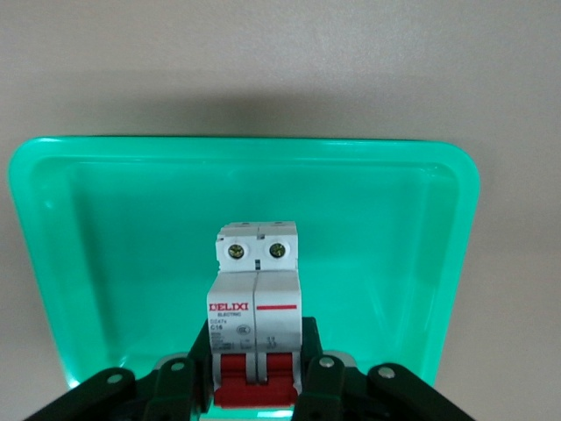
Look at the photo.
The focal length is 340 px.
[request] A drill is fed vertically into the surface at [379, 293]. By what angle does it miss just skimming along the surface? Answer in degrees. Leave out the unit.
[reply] 89
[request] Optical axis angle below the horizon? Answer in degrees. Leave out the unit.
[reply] 69
